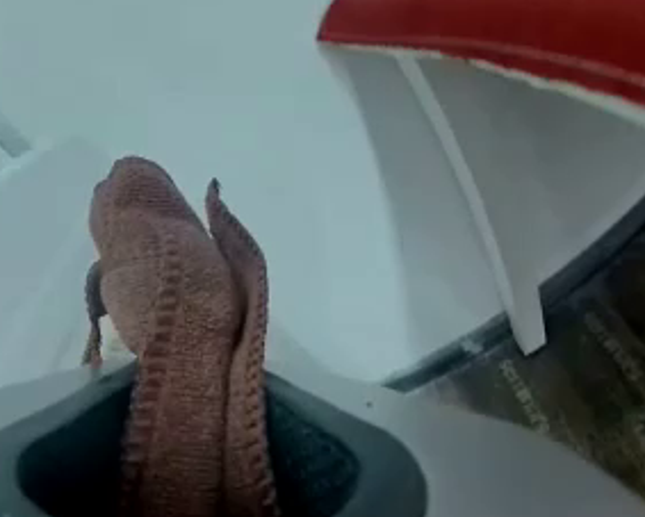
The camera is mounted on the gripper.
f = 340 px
Operator: How far away from the viewer does the cloth seen at (181, 354) sit? No need to be exact.
Robot: The cloth seen at (181, 354) is at a depth of 8 centimeters.
Operator: How far away from the viewer does pixel (384, 215) sit? No need to be exact.
Robot: Pixel (384, 215) is at a depth of 50 centimeters.
Operator: How far away from the viewer does pixel (368, 319) sit? No need to be exact.
Robot: Pixel (368, 319) is at a depth of 63 centimeters.
Operator: How far away from the viewer does pixel (422, 319) sit? No need to be exact.
Robot: Pixel (422, 319) is at a depth of 66 centimeters.
Operator: How far away from the viewer does pixel (197, 55) sit? No need to be exact.
Robot: Pixel (197, 55) is at a depth of 31 centimeters.
Operator: How far away from the viewer does pixel (317, 219) sit? No need to be exact.
Robot: Pixel (317, 219) is at a depth of 48 centimeters.
Operator: Which of these is closer to the viewer: pixel (124, 133) or pixel (406, 260)?
Robot: When pixel (124, 133) and pixel (406, 260) are compared by distance to the camera, the closer is pixel (124, 133).
